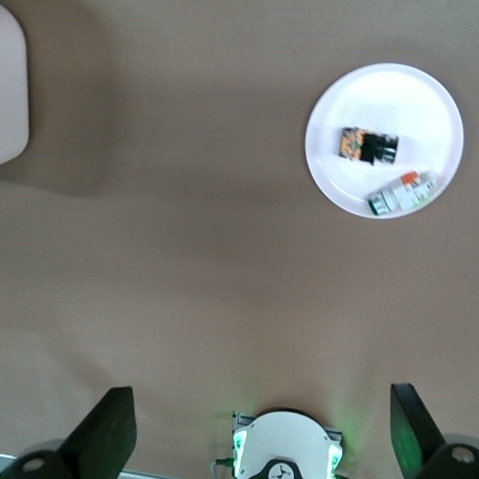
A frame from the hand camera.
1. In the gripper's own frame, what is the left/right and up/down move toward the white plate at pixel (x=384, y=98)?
Right by 0.123 m / up by 0.179 m.
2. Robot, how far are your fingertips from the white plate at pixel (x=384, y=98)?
0.424 m.
